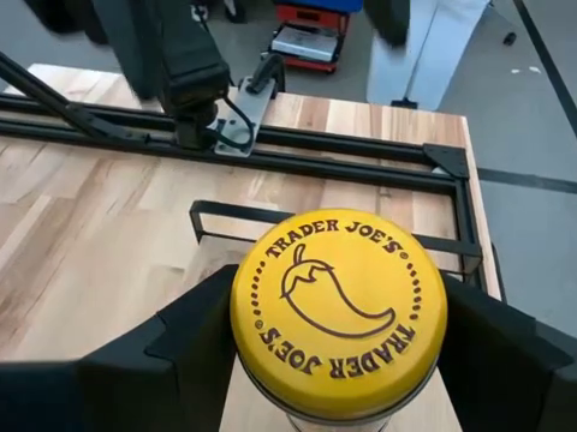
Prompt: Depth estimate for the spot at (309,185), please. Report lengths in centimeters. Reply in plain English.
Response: The spot at (309,185) lies at roughly 53.5 centimeters from the camera.

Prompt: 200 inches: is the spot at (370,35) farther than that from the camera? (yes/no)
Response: no

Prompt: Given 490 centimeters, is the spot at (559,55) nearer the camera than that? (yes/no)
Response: yes

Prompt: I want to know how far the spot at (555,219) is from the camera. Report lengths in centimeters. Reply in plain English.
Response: Measured from the camera, the spot at (555,219) is 146.6 centimeters away.

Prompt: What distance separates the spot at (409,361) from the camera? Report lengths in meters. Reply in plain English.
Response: The spot at (409,361) sits 0.074 meters from the camera.

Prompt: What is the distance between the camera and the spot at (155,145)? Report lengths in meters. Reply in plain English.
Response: Along the camera's viewing axis, the spot at (155,145) is 0.556 meters out.

